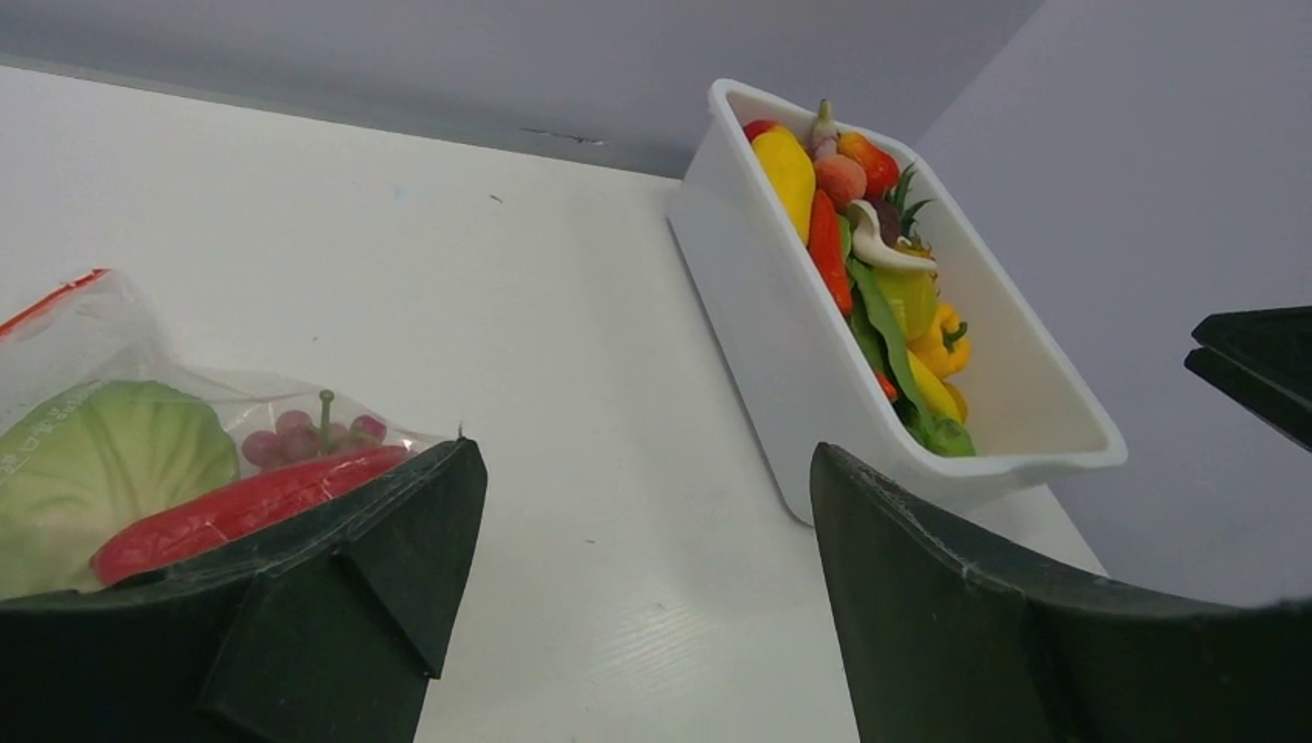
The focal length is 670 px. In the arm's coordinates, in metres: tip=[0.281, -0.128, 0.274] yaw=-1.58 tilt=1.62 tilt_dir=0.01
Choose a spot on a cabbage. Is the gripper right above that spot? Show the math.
Cabbage: pixel (121, 449)
Going straight down, the gripper lands at: (399, 734)
Error right in the image: about -0.145 m
Error up in the image: about 0.068 m
Image right, in the arm's axes = (cos(yaw), sin(yaw)) = (cos(-1.58), sin(-1.58)) = (-0.009, -1.000)
Image up, in the arm's axes = (-sin(yaw), cos(yaw)) = (1.000, -0.009)
Move = error right * image right + error up * image up = -0.145 * (-0.009, -1.000) + 0.068 * (1.000, -0.009) = (0.069, 0.144) m
Goal = tip + move = (0.281, -0.128) + (0.069, 0.144) = (0.350, 0.016) m
Distance to move = sqrt(0.069^2 + 0.144^2) = 0.160 m
Lined up (within 0.02 m)? 0.160 >= 0.02, so no
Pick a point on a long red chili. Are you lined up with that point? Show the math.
Long red chili: pixel (271, 496)
Going straight down, the gripper lands at: (399, 734)
Error right in the image: about -0.087 m
Error up in the image: about 0.063 m
Image right, in the arm's axes = (cos(yaw), sin(yaw)) = (cos(-1.58), sin(-1.58)) = (-0.009, -1.000)
Image up, in the arm's axes = (-sin(yaw), cos(yaw)) = (1.000, -0.009)
Move = error right * image right + error up * image up = -0.087 * (-0.009, -1.000) + 0.063 * (1.000, -0.009) = (0.064, 0.086) m
Goal = tip + move = (0.281, -0.128) + (0.064, 0.086) = (0.345, -0.042) m
Distance to move = sqrt(0.064^2 + 0.086^2) = 0.107 m
Lined up (within 0.02 m)? 0.107 >= 0.02, so no
